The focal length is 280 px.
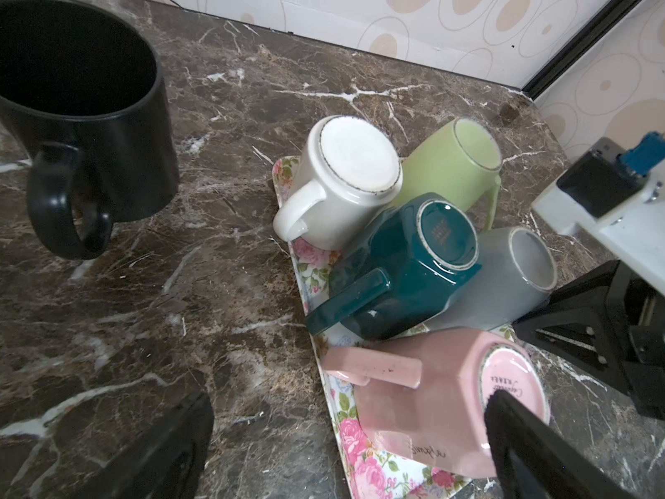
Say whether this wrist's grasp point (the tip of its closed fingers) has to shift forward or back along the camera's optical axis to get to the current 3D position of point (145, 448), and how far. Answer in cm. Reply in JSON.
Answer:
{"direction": "back", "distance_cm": 2.3}

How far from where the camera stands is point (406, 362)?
16.1 cm

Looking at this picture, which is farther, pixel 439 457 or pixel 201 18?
pixel 201 18

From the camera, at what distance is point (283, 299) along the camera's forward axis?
23.9 cm

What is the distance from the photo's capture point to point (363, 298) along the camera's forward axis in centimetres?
17.6

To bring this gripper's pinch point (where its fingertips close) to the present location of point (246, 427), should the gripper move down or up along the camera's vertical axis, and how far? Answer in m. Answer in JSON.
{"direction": "down", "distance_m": 0.063}

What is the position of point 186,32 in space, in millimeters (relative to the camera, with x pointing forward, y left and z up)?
(317, 159, 224)

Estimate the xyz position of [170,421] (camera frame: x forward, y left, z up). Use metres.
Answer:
(0.080, 0.045, -0.045)

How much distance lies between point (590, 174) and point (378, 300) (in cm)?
13.8

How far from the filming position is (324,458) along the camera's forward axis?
0.667 feet

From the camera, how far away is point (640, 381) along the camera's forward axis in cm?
15.0

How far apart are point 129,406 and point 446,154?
28.6 cm

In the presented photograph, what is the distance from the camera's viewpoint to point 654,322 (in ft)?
0.441

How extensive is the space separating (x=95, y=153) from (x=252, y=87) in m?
0.205

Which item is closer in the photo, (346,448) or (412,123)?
(346,448)

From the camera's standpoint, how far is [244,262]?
0.786 feet

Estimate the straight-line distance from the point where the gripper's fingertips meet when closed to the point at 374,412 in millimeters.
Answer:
119

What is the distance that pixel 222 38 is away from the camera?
332 mm

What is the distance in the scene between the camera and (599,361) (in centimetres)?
18.4

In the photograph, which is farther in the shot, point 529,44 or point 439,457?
point 529,44

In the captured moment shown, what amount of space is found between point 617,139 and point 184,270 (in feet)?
2.595

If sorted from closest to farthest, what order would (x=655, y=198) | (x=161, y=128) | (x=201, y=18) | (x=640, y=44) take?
(x=655, y=198) → (x=161, y=128) → (x=201, y=18) → (x=640, y=44)

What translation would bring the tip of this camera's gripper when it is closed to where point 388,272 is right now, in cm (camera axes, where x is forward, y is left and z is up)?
(7.8, -3.1, 3.8)

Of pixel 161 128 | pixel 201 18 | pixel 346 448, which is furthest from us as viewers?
pixel 201 18

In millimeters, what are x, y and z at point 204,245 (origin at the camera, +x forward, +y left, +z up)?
(233, 103, 3)

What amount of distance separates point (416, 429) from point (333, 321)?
7.5cm

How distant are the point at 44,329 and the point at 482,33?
69.4 centimetres
